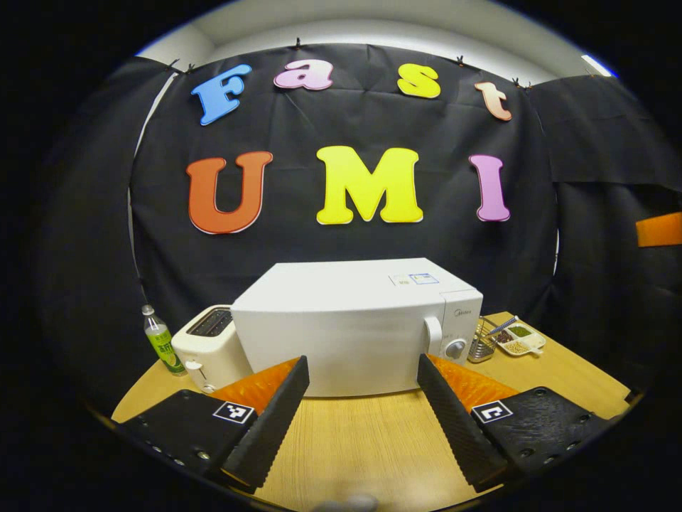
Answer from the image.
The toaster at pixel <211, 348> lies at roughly 0.32 meters from the camera.
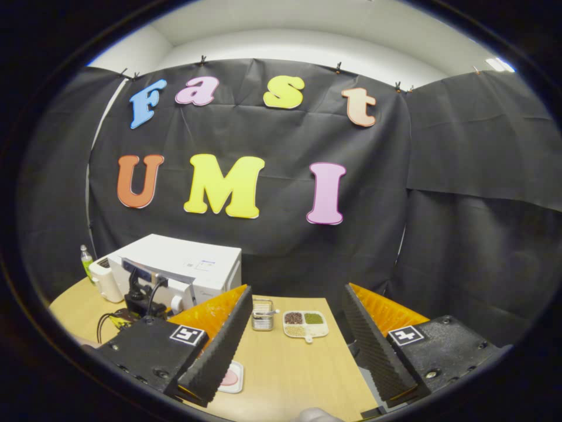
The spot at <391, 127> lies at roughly 0.77 meters from the camera.
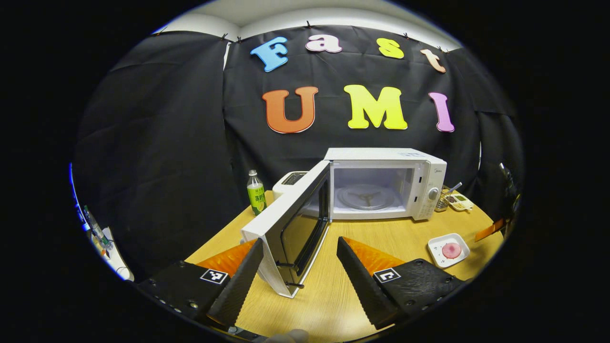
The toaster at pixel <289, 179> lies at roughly 0.53 meters from the camera.
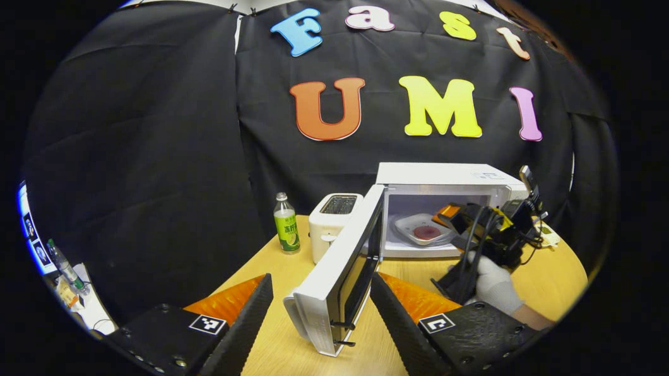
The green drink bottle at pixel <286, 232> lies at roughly 0.53 meters from the camera.
